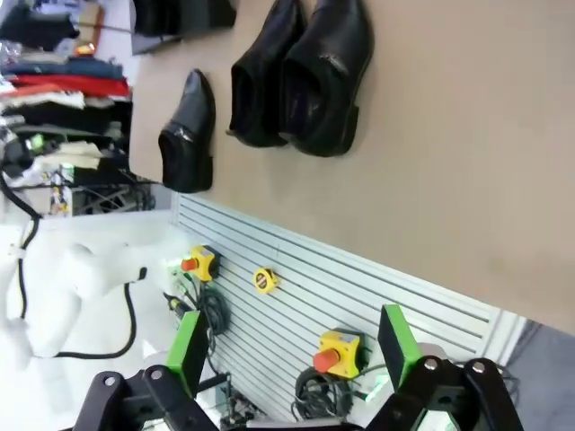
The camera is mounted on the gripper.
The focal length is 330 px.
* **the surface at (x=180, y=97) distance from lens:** 741mm
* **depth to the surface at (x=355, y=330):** 623mm
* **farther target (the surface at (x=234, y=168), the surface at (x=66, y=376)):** The surface at (x=66, y=376)
